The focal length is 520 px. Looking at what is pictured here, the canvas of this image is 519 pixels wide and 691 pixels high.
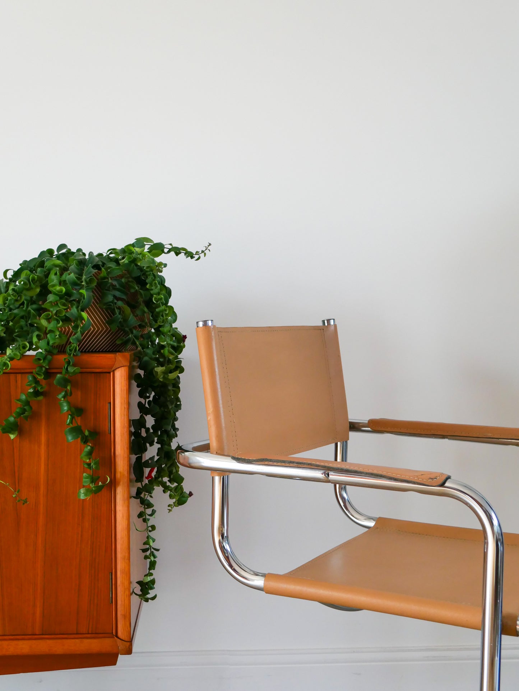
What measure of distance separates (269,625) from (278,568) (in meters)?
0.17

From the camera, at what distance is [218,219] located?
1548 mm

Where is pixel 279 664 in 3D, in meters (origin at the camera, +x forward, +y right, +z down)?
(1.54, 0.06, 0.94)

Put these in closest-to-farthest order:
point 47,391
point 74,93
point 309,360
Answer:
point 47,391
point 309,360
point 74,93

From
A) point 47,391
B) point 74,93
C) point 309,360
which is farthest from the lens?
point 74,93

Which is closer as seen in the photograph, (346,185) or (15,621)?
(15,621)

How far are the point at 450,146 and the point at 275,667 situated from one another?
1.63 m

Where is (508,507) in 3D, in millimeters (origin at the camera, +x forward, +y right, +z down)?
(1578, 752, 488)

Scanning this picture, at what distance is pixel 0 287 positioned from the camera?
1.07 m

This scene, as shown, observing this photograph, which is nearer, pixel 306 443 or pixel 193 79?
pixel 306 443

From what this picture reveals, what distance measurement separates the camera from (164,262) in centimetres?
139

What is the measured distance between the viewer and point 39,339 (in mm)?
1021

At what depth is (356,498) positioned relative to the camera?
159 cm

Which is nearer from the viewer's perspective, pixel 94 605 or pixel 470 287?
pixel 94 605

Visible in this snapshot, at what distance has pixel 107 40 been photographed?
1514mm

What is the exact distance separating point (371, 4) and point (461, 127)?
0.45 m

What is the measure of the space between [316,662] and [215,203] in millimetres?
1392

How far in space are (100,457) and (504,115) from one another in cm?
148

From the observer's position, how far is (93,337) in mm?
1118

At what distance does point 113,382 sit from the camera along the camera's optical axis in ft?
3.42

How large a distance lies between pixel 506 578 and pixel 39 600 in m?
0.89

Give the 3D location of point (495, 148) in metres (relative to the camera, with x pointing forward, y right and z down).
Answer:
(1.56, 0.70, -0.59)

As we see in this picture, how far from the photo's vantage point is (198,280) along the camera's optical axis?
1.54 metres
